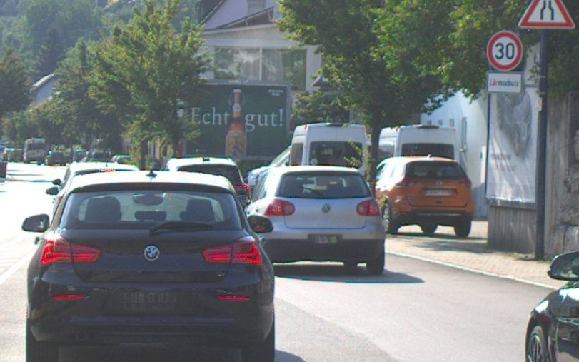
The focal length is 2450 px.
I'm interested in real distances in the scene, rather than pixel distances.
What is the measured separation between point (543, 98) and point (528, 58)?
295 centimetres

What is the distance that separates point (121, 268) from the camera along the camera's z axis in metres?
16.5

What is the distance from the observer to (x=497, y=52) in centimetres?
4302

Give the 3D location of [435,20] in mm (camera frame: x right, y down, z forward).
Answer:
(2478, -2720, 41828)

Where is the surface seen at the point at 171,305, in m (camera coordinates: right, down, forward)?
(-0.79, 0.83, 16.38)

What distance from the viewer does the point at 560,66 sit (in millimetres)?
38681

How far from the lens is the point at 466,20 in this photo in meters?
41.6

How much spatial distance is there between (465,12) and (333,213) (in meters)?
10.1

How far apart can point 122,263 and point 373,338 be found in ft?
18.5

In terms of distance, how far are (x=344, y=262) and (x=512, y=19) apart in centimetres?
878

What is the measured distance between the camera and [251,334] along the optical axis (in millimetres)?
16375

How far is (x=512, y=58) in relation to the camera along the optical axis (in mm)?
37298

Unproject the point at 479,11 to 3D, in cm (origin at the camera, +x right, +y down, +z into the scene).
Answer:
(308, -272, 3981)

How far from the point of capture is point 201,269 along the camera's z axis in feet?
53.8

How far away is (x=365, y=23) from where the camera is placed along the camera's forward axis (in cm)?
4860

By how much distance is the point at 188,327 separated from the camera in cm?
1633

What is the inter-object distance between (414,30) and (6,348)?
24.7 meters

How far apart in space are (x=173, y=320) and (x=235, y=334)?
46cm
